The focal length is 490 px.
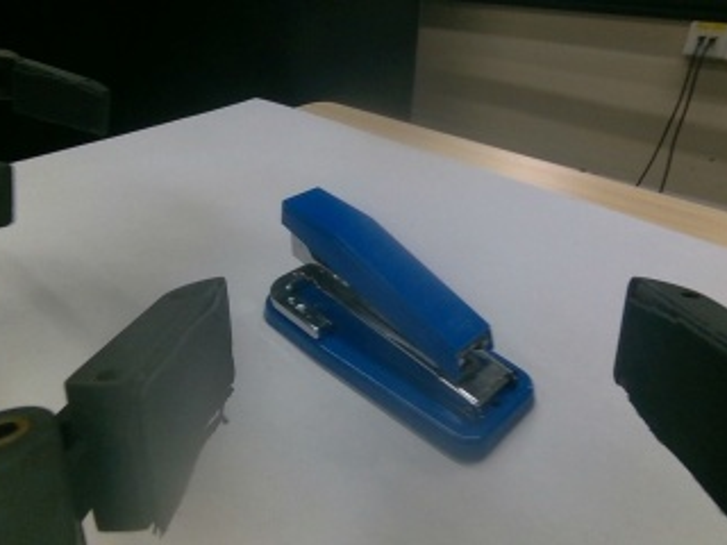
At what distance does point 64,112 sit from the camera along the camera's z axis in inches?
9.20

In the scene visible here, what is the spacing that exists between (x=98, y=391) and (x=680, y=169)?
1483mm

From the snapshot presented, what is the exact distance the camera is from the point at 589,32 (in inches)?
48.74

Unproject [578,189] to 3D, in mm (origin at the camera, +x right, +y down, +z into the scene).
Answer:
(183, -71, 413)

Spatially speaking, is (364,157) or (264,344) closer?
(264,344)

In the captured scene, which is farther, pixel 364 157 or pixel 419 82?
pixel 419 82

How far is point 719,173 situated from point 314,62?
101.9 centimetres

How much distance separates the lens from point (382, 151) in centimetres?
43.9

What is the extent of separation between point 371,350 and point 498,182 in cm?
22.0

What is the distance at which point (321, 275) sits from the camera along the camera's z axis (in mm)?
236

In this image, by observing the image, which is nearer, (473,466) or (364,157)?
(473,466)

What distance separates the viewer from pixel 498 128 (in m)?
1.51

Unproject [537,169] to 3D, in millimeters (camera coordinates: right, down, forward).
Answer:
(161, -96, 451)

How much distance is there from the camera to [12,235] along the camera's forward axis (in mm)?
333

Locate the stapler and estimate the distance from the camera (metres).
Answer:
(398, 325), 0.198 metres

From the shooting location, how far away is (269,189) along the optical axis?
38.0 centimetres

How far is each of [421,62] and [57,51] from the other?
45.58 inches

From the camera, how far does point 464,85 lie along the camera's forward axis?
1530mm
